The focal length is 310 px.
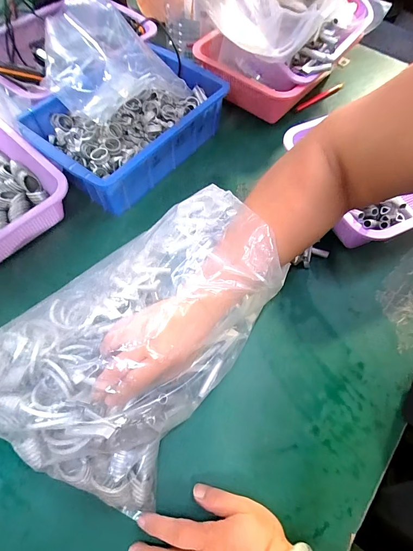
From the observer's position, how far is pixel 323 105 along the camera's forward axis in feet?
2.02

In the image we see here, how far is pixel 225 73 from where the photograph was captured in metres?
0.50

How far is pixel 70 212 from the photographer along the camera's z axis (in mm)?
479

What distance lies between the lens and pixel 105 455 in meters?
0.30

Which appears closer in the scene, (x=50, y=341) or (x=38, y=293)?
(x=50, y=341)

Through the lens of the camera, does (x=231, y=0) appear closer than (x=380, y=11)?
Yes

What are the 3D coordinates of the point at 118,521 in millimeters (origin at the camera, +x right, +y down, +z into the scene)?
(-88, 247, 309)

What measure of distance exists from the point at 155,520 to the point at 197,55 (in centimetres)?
65.3

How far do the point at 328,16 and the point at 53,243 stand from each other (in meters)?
0.59

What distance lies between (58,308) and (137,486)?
0.22 m

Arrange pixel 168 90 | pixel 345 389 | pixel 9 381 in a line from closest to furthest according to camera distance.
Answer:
pixel 9 381 < pixel 345 389 < pixel 168 90

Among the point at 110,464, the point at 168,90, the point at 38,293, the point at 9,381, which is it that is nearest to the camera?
the point at 110,464

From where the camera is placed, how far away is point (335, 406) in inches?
14.41

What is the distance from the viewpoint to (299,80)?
0.50 m

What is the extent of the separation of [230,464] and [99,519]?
14.2cm

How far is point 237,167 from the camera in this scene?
0.53m

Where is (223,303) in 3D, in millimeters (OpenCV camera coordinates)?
(16, 27, 300)

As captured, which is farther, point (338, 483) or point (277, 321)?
point (277, 321)

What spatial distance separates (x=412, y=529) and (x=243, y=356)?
23.8 centimetres

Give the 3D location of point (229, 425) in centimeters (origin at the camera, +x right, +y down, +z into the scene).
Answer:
(2.6, 17.4, 35.6)

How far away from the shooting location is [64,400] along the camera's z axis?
0.32 meters

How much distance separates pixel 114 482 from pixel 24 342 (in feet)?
0.58

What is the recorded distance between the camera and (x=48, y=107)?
47.3 cm
